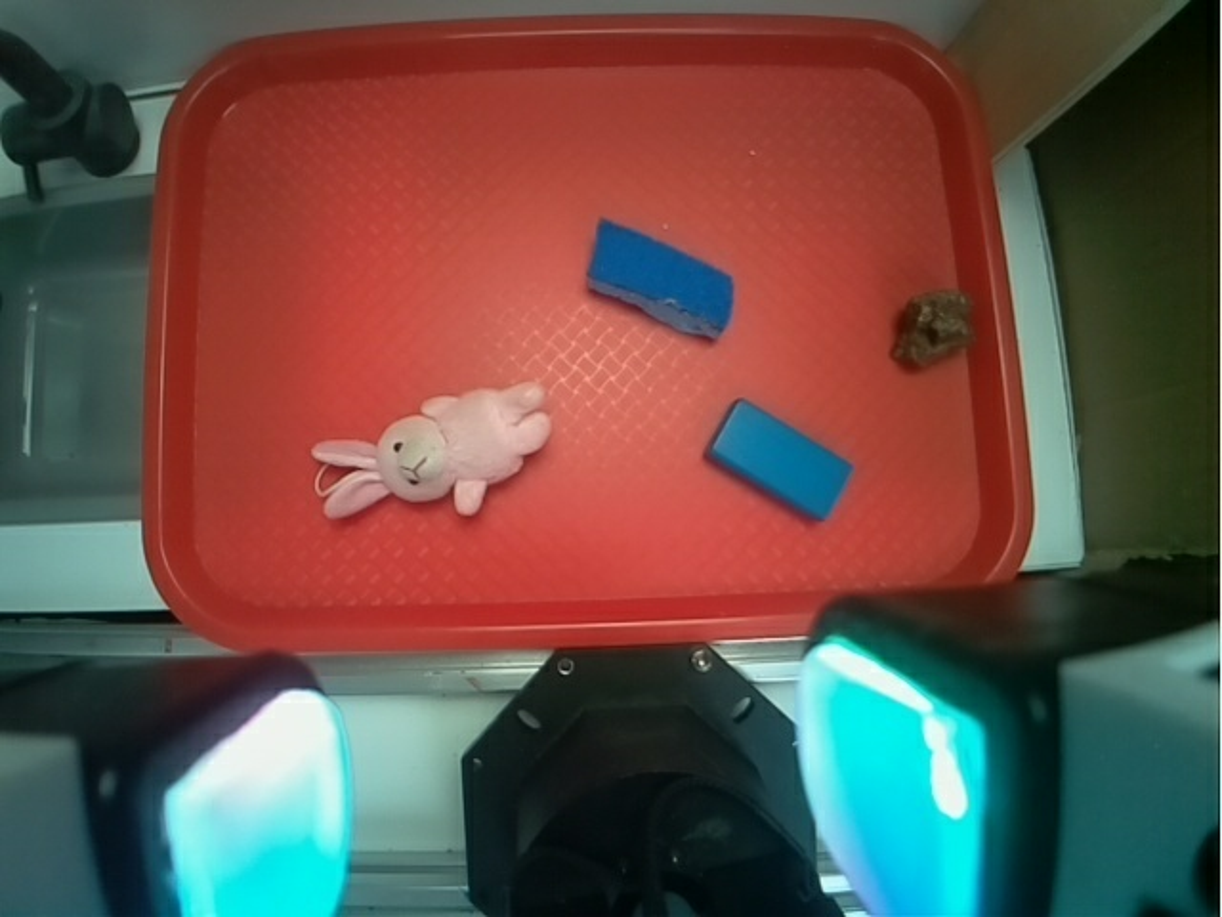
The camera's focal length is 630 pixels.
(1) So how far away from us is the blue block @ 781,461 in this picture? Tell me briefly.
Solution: Somewhere near 29.1 centimeters.
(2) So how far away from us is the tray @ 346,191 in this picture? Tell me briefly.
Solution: Somewhere near 31.5 centimeters.
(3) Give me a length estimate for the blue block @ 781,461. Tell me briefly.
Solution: My estimate is 6.6 centimeters.
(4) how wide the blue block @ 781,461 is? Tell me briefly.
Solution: Approximately 3.2 centimeters.
